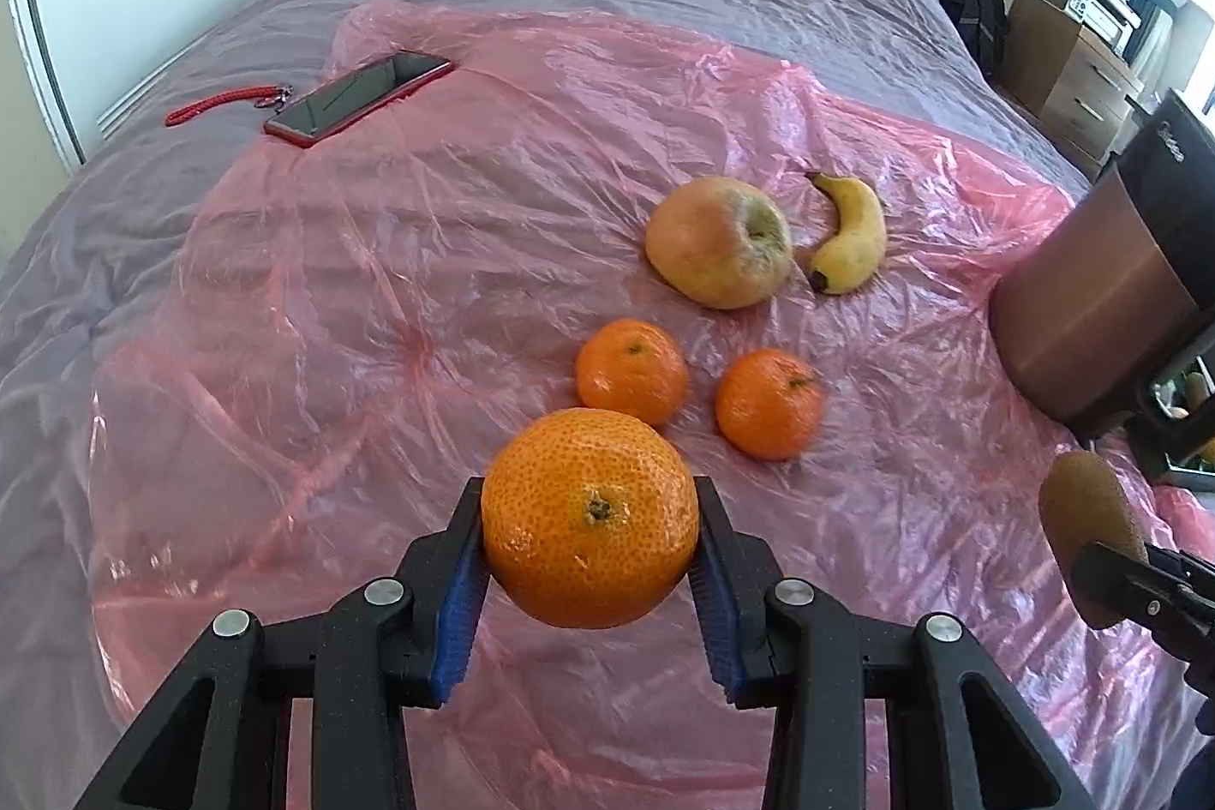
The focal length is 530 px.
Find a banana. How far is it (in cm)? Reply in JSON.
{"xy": [855, 251], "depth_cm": 26.9}
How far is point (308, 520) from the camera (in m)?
0.161
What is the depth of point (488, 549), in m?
0.094
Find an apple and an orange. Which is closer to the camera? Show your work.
Apple: pixel (717, 240), depth ≈ 23.4 cm
Orange: pixel (589, 503), depth ≈ 8.6 cm
Comparison: 8.6 < 23.4
Closer: orange
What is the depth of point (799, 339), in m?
0.248
